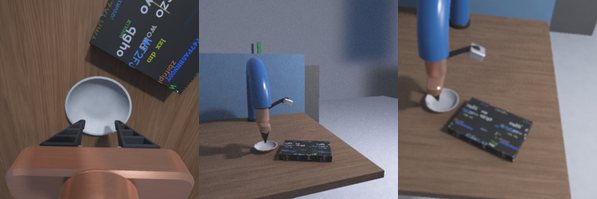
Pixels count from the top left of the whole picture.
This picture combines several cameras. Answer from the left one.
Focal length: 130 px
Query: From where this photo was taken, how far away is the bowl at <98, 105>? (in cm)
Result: 20.7 cm
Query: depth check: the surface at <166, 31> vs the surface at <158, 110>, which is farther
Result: the surface at <158, 110>
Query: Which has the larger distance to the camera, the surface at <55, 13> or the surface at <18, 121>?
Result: the surface at <18, 121>
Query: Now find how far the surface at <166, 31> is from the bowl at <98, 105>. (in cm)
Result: 13.0 cm
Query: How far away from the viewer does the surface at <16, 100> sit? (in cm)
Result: 21.1 cm
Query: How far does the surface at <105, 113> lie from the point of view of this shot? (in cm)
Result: 21.4 cm
